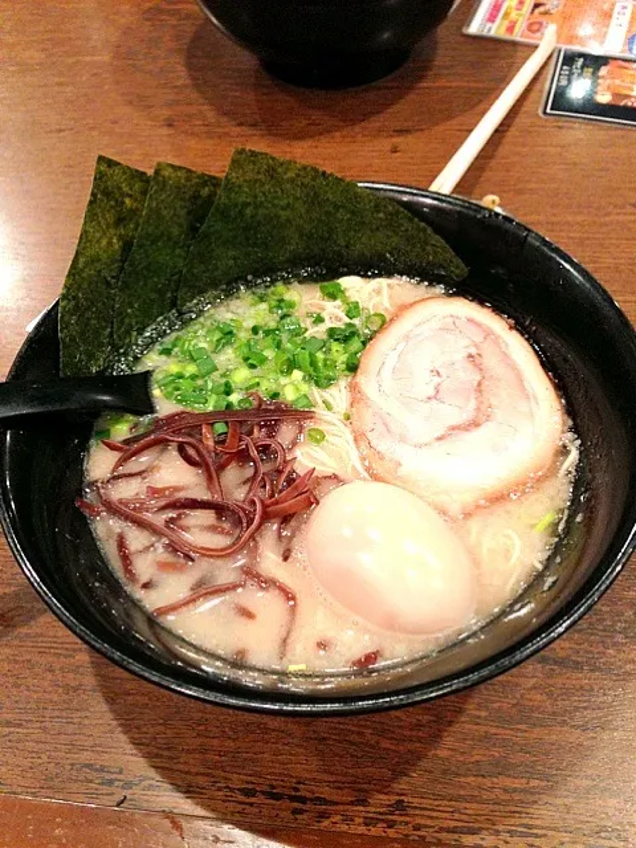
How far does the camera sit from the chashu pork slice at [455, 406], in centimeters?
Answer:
I'd say 38.1 centimeters.
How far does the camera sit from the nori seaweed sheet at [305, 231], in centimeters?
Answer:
I'd say 40.6 centimeters.
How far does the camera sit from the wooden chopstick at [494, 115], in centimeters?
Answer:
I'd say 47.5 centimeters.
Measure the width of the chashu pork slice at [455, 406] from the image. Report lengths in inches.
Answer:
2.7 inches, roughly.
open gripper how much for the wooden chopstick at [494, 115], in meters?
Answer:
Best guess: 0.007 meters.
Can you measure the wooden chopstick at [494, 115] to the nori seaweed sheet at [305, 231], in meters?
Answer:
Close to 0.118 meters.
